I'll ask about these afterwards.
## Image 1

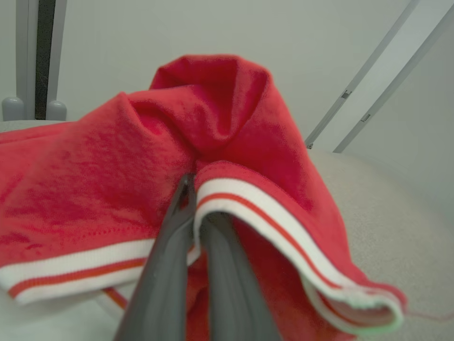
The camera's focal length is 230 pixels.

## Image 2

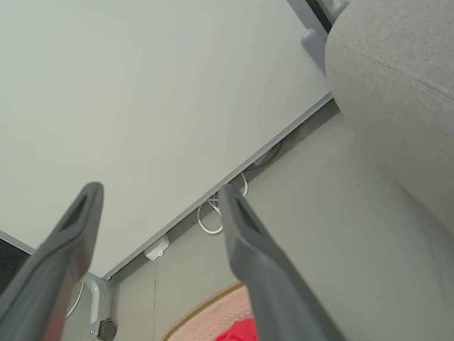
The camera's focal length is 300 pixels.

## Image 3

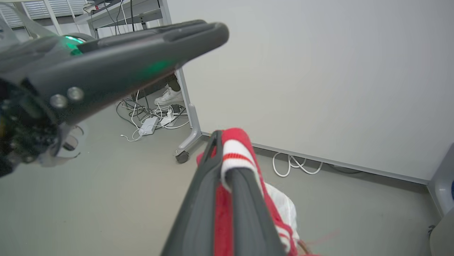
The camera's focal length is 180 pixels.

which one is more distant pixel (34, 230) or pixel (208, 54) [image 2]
Pixel (34, 230) is more distant.

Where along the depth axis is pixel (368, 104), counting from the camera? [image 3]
Approximately 50.9 cm.

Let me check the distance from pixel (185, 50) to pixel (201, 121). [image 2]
About 17.6 cm.

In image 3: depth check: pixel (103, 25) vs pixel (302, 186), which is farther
Pixel (103, 25) is the more distant one.

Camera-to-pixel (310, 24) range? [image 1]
It's about 70.7 cm away.

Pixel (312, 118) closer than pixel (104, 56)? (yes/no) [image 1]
No

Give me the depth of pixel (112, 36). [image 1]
About 44.8 cm.

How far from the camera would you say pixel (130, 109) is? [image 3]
Looks like 160.4 cm.

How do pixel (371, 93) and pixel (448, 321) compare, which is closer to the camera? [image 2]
Pixel (371, 93), it seems.

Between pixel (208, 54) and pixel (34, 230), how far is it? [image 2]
That's roughly 71.3 cm.

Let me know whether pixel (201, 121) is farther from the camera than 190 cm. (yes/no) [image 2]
No

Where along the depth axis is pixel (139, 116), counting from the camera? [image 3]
144.6 cm from the camera.

